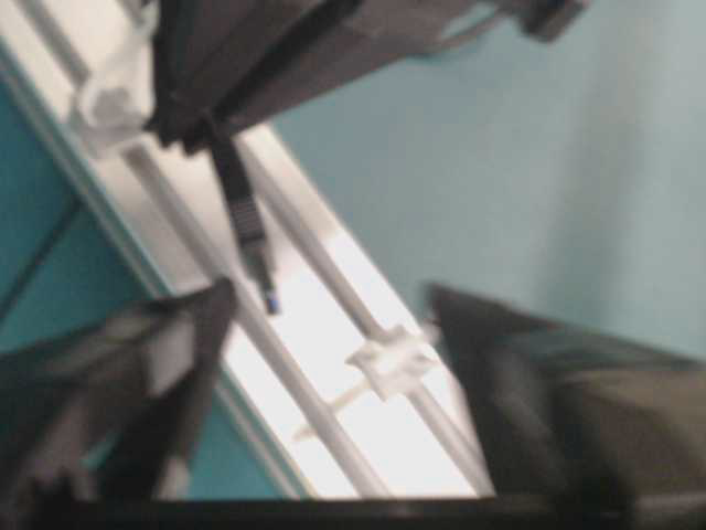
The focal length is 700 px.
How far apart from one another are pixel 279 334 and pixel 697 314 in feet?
0.615

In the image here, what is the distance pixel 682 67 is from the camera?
1.174ft

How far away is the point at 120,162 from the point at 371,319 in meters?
0.089

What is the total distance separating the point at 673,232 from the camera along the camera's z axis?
1.008ft

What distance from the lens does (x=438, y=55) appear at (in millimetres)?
305

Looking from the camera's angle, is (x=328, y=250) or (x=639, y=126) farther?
(x=639, y=126)

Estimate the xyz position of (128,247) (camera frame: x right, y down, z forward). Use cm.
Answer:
(-6.4, -0.4, 21.3)

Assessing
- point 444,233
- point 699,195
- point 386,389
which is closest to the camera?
point 386,389

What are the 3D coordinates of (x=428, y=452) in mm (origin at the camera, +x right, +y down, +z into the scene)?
(26, 57, 208)

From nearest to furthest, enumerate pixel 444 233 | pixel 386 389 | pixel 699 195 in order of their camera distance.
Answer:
1. pixel 386 389
2. pixel 444 233
3. pixel 699 195

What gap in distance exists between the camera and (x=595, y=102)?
0.325 meters

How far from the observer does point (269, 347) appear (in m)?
0.206

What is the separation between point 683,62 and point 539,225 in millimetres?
150

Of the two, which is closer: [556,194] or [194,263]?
[194,263]

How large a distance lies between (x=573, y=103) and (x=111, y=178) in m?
0.213

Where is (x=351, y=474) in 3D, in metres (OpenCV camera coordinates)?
(0.003, 0.061, 0.199)

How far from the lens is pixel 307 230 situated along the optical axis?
0.736ft

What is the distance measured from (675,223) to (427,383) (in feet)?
0.535

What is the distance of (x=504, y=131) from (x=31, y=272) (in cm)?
19.4

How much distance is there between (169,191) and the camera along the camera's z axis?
214 mm

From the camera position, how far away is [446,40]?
309 mm

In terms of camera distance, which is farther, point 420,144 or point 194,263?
point 420,144

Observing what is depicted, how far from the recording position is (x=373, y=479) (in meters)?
0.200
